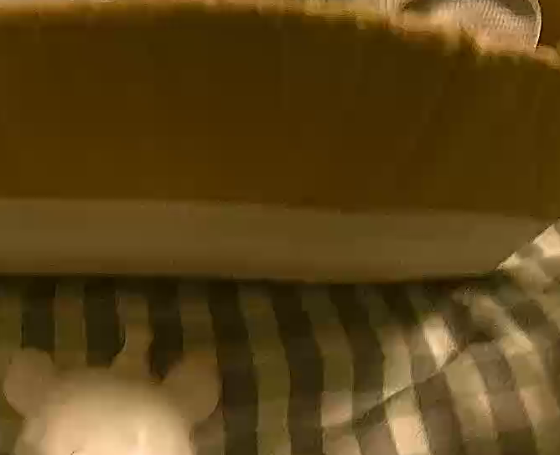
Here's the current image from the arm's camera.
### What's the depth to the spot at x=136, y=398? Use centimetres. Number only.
10.6

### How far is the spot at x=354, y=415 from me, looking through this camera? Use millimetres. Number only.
132

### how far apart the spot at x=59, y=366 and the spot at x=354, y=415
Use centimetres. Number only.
8.0

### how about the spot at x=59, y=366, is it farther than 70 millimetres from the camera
Yes.

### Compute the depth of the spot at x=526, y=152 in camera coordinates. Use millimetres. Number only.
86

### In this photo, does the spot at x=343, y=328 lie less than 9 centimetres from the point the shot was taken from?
No.

